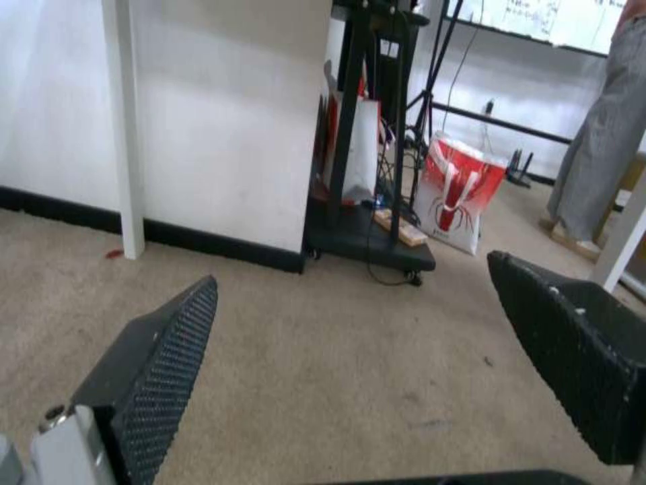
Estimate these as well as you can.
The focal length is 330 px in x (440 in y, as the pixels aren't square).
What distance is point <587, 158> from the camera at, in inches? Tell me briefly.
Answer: Along the camera's viewing axis, point <587, 158> is 61.5 in out.
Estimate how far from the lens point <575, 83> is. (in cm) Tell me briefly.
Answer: The camera is separated from point <575, 83> by 265.5 cm.
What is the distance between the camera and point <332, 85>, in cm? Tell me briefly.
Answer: Looking through the camera, point <332, 85> is about 106.2 cm away.
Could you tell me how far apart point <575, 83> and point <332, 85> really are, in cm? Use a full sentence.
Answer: The real-world distance between point <575, 83> and point <332, 85> is approximately 266.0 cm.
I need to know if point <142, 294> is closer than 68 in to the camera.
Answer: Yes.
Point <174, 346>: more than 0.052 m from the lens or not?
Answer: Yes.
